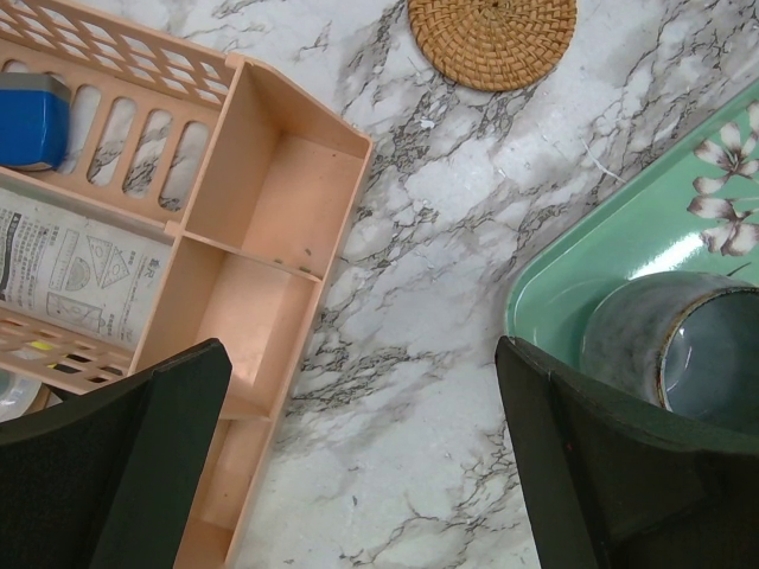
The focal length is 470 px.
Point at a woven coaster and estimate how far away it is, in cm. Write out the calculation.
Pixel: (489, 44)
Endpoints: (420, 45), (567, 45)
Apparent size = 567 − 420 = 147 px
Physical size ≈ 9.4 cm
Depth = focal length × physical size / apparent size = 470 × 9.4 / 147 = 30.1 cm
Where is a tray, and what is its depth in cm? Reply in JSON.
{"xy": [681, 216], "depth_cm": 29.3}
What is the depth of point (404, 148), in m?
0.295
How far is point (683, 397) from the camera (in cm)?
27.6
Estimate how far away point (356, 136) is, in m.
0.253
